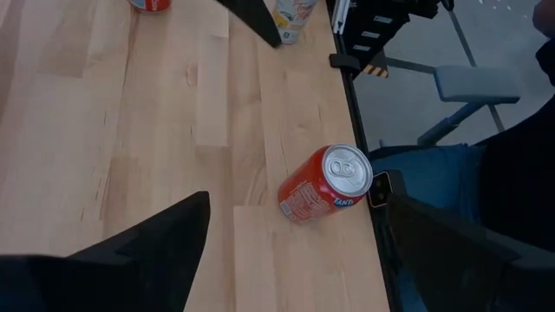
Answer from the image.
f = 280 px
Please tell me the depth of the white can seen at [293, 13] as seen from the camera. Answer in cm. 41.9 centimetres.
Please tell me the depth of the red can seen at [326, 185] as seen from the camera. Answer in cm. 26.2 centimetres.
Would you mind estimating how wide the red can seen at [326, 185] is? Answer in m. 0.060 metres.
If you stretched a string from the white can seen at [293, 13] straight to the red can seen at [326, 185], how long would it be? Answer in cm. 29.1 centimetres.
